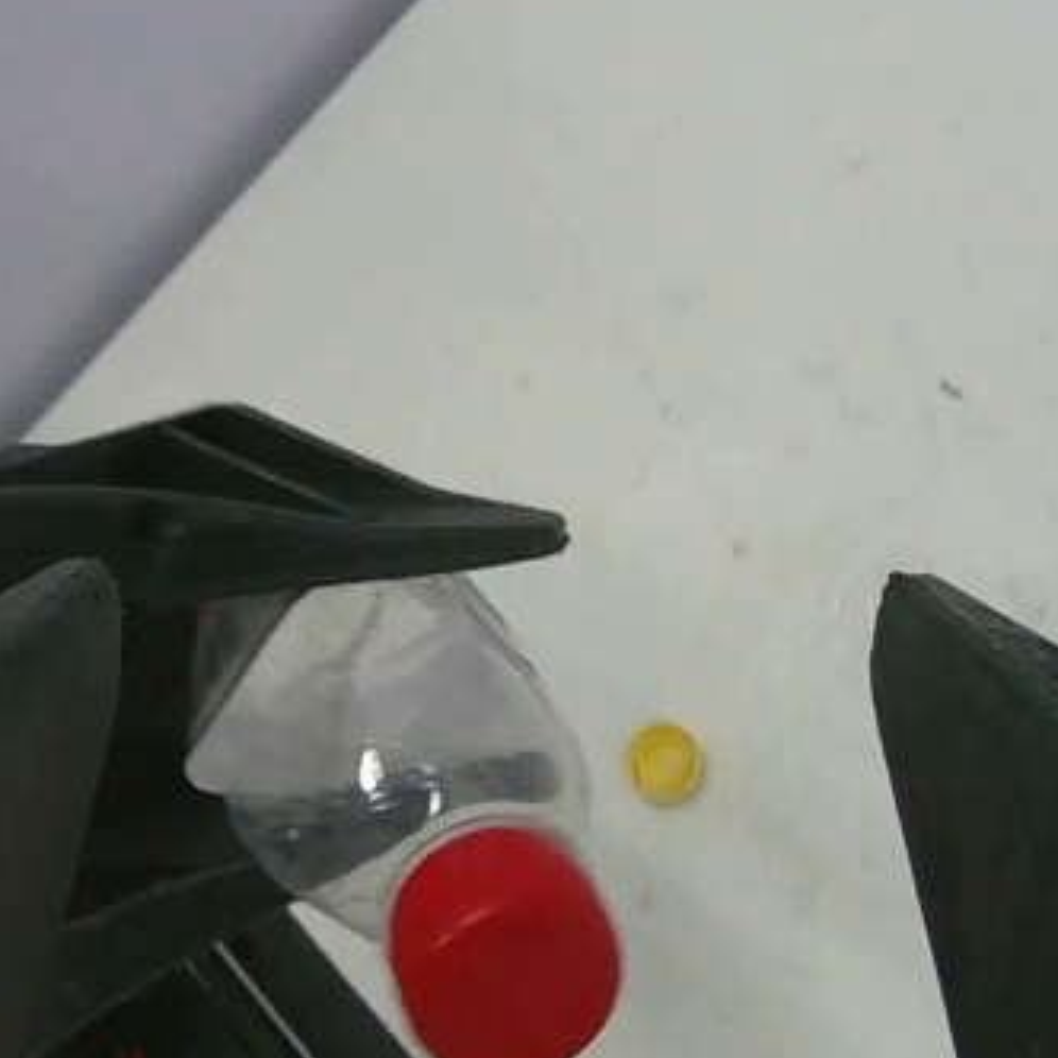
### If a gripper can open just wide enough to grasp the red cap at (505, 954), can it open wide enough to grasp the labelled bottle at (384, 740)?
no

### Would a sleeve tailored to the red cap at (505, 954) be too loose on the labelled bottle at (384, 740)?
no

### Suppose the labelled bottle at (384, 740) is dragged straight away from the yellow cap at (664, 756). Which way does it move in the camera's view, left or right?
left

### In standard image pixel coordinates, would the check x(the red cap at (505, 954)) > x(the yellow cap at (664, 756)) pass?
no

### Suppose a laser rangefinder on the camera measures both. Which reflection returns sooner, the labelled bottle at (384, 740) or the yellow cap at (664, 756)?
the labelled bottle

